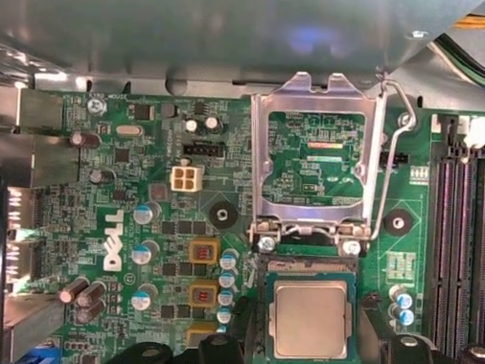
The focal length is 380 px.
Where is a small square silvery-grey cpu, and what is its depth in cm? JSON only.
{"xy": [309, 320], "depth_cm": 15.3}
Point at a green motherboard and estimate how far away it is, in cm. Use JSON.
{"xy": [415, 257], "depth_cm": 16.3}
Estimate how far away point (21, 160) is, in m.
0.131
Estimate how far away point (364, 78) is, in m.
0.151
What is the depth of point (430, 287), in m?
0.159
